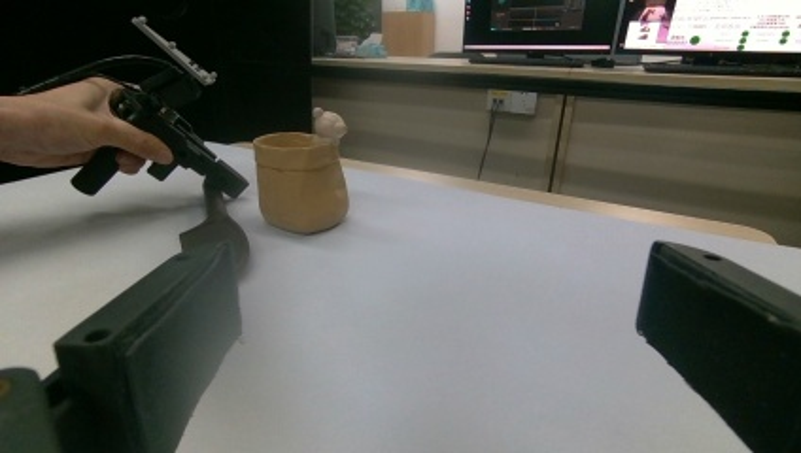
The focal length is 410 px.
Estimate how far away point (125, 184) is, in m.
0.49
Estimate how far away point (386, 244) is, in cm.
35.7
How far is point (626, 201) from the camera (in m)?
1.41
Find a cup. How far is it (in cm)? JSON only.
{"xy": [299, 167], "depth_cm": 34.8}
